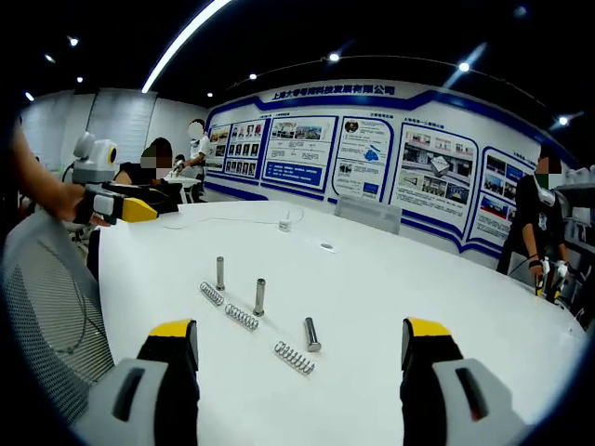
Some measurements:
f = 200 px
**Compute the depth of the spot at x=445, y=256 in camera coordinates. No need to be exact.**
76 cm

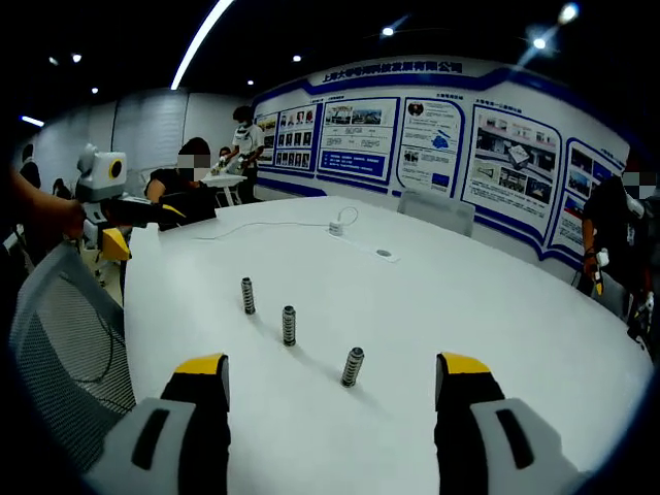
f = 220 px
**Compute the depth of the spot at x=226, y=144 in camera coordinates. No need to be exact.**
392 cm

